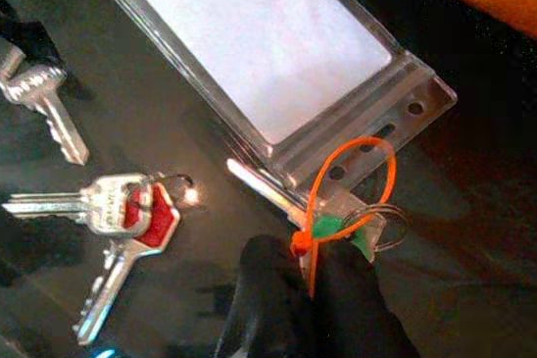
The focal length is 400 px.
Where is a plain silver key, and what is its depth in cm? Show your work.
Pixel: (98, 207)
Endpoints: (3, 205), (151, 205)
Apparent span = 151 − 3 = 148 px
True span ≈ 4.5 cm
Depth = focal length × true span / apparent span = 400 × 4.5 / 148 = 12.2 cm
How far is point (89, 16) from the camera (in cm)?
12.7
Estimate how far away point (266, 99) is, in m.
0.116
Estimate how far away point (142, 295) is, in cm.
12.4
